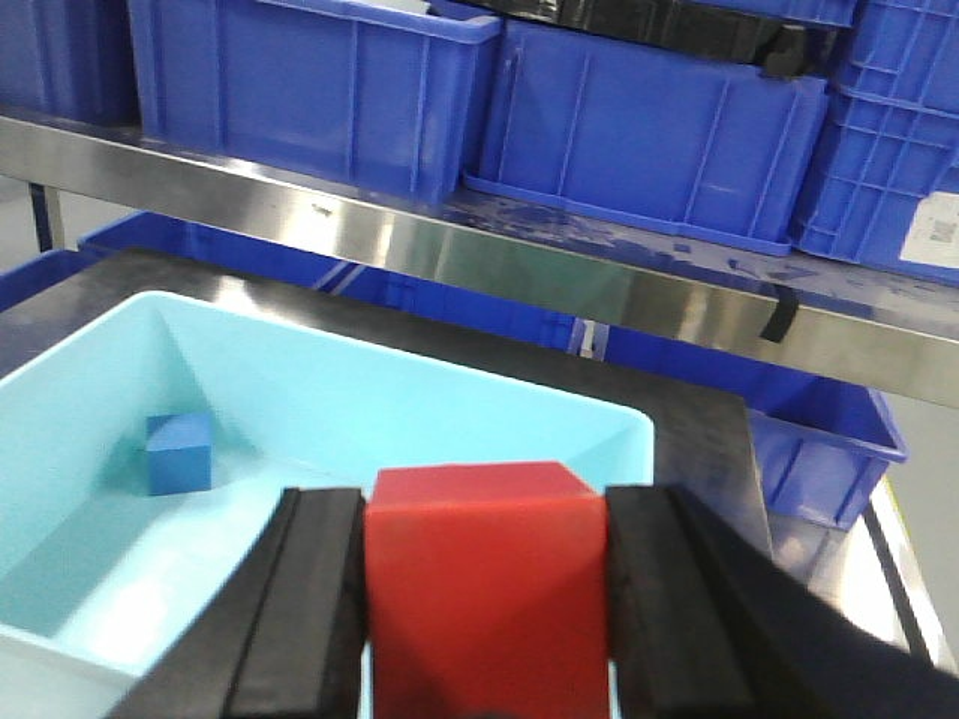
- What distance is the red cube near column 487, row 553 from the camera at?
- Somewhere near 0.103 m.
- How long is the blue cube near column 177, row 438 please?
- around 0.047 m
